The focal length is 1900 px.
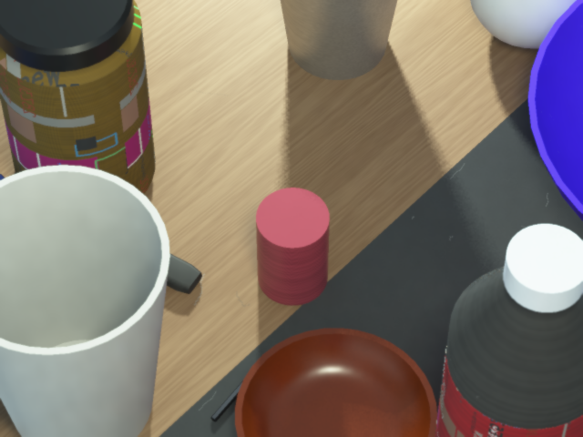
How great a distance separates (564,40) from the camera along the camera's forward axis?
0.901 meters

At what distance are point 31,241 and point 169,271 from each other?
9.3 cm

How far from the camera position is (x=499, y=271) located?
71.7 centimetres

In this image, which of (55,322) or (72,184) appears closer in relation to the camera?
(72,184)

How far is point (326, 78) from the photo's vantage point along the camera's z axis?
37.61 inches

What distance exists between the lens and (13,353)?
734 millimetres

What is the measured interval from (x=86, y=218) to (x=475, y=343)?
0.185 meters

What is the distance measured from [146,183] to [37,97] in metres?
0.097

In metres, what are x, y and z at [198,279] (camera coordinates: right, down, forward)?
(-0.043, 0.029, 0.882)

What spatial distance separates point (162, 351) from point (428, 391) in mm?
124

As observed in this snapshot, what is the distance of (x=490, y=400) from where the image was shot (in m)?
0.716

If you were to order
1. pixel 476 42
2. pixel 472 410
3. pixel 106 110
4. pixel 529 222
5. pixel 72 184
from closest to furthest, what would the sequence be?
pixel 472 410 < pixel 72 184 < pixel 106 110 < pixel 529 222 < pixel 476 42

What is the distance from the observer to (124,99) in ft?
2.757

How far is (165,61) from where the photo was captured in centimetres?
96.2

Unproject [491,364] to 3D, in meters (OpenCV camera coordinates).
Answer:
(0.075, 0.055, 0.709)

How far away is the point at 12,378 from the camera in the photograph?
2.495 ft

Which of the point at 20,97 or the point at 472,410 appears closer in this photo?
the point at 472,410

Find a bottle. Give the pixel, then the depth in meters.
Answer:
[518, 344], 0.700 meters
